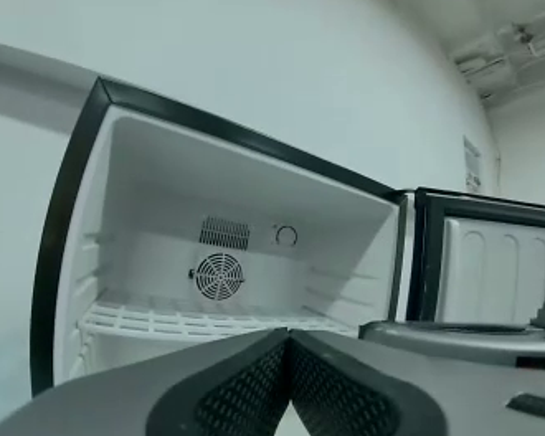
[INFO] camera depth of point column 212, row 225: 43.3 centimeters.
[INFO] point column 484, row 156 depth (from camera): 174.5 centimeters.
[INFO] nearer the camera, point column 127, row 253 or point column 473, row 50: Point column 127, row 253.
